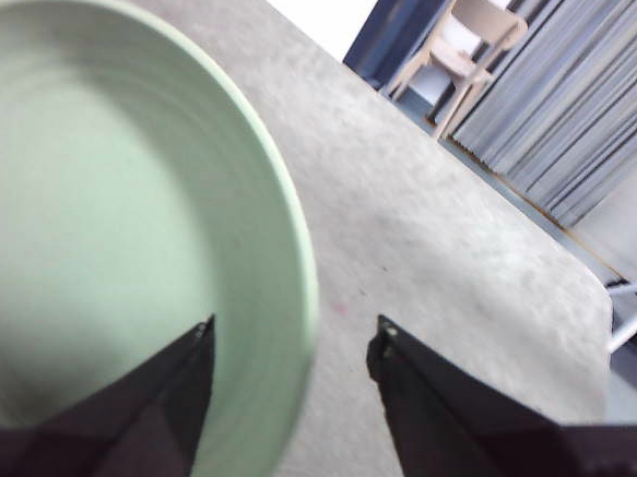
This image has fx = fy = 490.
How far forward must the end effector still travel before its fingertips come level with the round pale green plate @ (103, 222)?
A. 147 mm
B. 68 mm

B

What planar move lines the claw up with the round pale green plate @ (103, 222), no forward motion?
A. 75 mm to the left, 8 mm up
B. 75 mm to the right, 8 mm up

A

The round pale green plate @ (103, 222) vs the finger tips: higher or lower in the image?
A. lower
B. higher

B

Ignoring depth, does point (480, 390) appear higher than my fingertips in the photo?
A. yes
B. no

B

